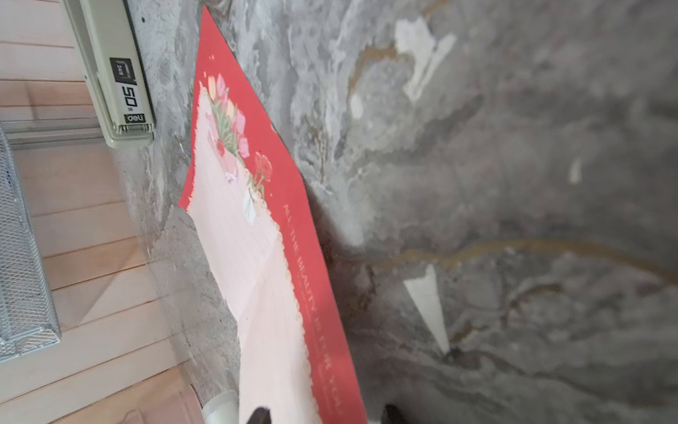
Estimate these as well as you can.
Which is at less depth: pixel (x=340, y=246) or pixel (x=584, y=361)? Pixel (x=584, y=361)
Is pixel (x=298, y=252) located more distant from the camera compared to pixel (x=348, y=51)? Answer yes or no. Yes
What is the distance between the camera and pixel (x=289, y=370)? 10.8 centimetres
